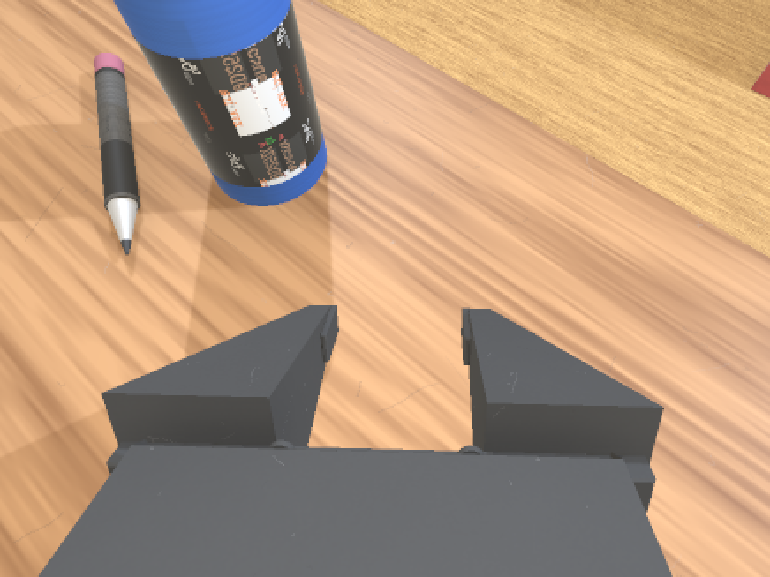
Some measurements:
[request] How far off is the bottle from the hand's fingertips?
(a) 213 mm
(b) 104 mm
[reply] b
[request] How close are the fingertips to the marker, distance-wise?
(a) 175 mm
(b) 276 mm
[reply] a
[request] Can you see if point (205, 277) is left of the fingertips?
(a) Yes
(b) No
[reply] a
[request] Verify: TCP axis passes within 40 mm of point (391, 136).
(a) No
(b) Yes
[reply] b
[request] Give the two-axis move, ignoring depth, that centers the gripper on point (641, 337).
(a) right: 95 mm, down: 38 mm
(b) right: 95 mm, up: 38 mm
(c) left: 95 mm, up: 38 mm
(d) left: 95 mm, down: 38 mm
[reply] a
